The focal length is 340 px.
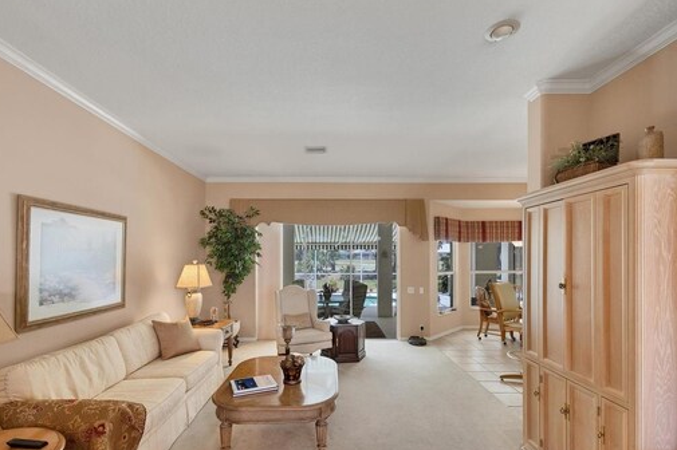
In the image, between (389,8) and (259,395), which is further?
(259,395)

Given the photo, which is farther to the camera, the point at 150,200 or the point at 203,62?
the point at 150,200

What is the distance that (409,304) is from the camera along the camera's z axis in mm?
5920

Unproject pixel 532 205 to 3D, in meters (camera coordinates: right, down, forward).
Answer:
(1.43, -0.13, 2.58)

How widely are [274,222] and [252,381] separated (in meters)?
3.42

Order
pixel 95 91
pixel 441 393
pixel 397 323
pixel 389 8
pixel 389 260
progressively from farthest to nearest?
pixel 389 260 → pixel 397 323 → pixel 441 393 → pixel 95 91 → pixel 389 8

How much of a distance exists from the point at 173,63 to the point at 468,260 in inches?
246

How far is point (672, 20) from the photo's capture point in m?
2.05

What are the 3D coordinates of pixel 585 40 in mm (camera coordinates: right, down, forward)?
(1501, -1112, 2208)

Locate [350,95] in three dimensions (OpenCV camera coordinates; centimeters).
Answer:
(10, -104, 289)

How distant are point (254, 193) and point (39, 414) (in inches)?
167

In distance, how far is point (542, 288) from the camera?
242 cm

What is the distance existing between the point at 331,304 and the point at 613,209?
5.72 meters

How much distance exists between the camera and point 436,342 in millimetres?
5894

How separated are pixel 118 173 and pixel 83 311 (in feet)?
4.63

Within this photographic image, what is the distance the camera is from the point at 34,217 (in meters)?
2.44

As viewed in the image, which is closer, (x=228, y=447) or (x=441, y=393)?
(x=228, y=447)

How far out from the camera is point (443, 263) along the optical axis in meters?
6.98

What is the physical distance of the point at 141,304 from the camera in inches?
150

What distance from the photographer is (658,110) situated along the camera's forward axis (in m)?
2.21

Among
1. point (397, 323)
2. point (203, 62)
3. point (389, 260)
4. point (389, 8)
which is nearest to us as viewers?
point (389, 8)

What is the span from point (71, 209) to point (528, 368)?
12.5 feet

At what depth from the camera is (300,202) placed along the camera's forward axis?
5.70 meters
